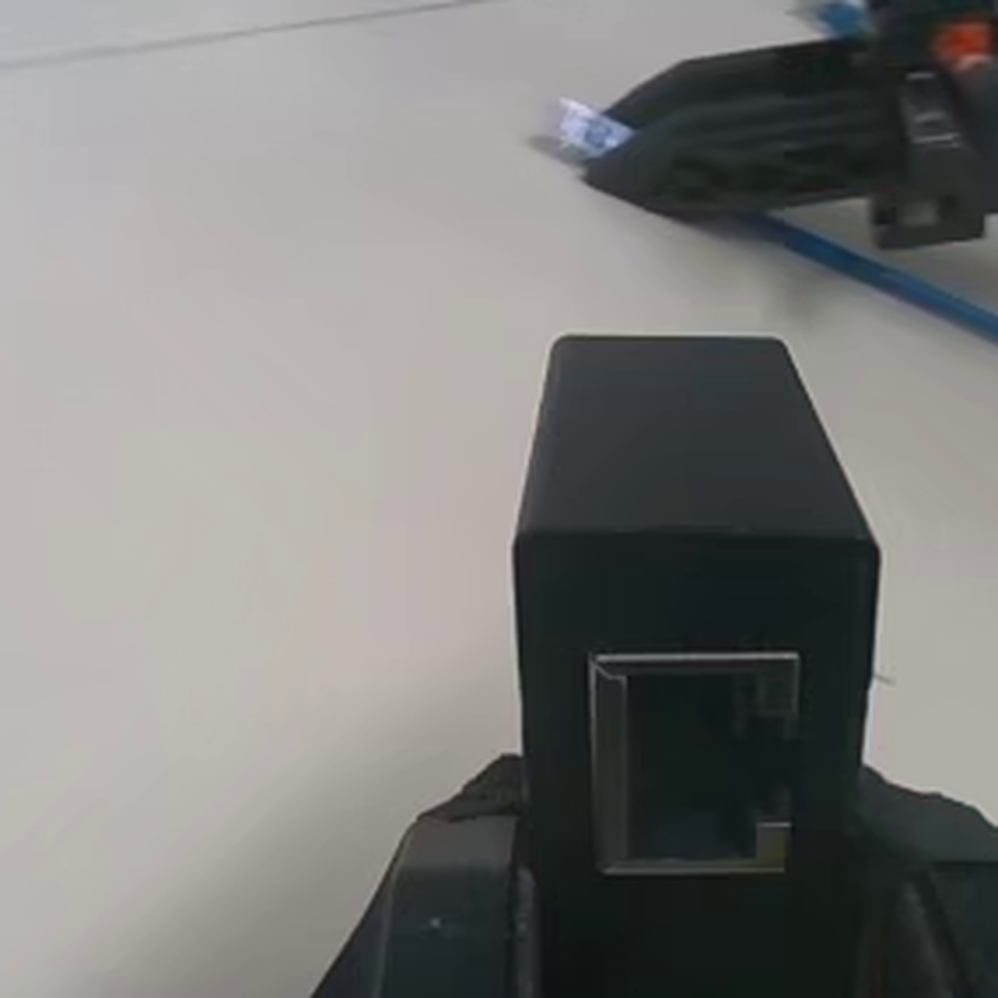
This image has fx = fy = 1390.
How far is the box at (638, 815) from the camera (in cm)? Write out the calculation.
Physical size ≈ 1.8 cm
Edges: (523, 815), (849, 815)
Apparent size = 849 - 523 = 326 px
Distance from the camera = focal length · physical size / apparent size = 1390 · 1.8 / 326 = 7.7 cm
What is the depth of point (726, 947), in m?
0.081
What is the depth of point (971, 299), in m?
0.379
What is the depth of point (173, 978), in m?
0.158
